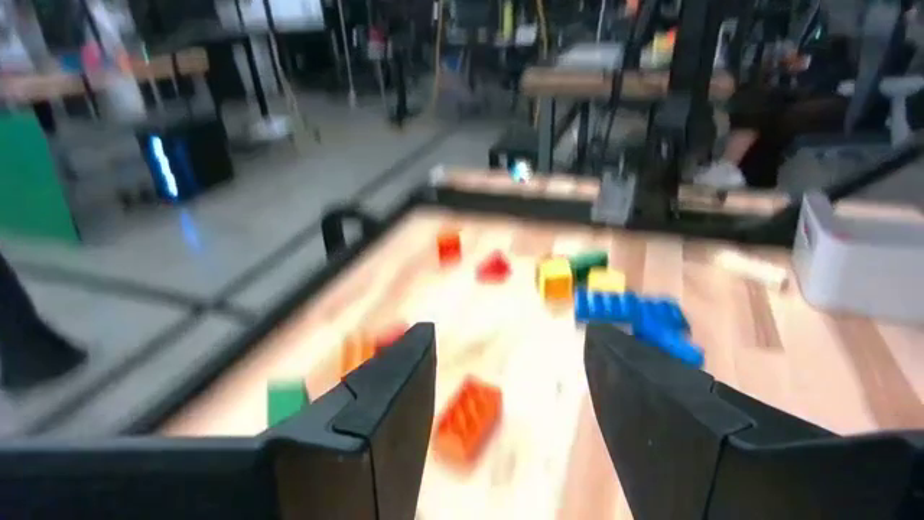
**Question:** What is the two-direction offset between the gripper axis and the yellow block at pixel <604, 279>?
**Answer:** right 5.6 in, down 5.4 in

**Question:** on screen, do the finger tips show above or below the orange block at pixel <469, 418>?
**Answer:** above

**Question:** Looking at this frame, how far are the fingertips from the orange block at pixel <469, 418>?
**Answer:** 10.4 in

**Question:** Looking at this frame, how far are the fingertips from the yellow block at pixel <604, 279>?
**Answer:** 17.1 in

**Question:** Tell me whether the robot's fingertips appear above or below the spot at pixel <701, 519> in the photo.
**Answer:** above

